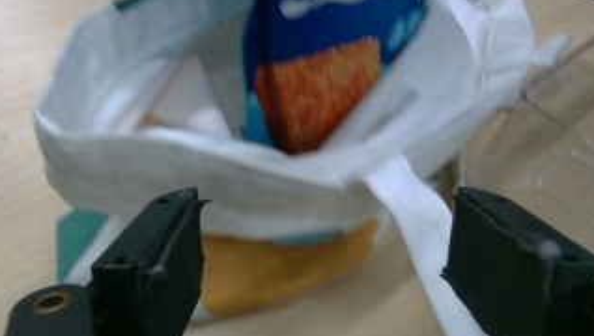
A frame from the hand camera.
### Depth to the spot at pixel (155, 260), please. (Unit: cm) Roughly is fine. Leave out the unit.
7

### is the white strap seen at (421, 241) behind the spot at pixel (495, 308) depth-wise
yep

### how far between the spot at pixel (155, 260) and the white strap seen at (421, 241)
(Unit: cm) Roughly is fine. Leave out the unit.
9

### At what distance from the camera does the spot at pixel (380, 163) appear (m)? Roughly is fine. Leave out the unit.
0.16

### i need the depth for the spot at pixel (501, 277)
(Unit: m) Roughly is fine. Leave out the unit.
0.07

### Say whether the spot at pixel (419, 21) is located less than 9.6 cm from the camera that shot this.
nope

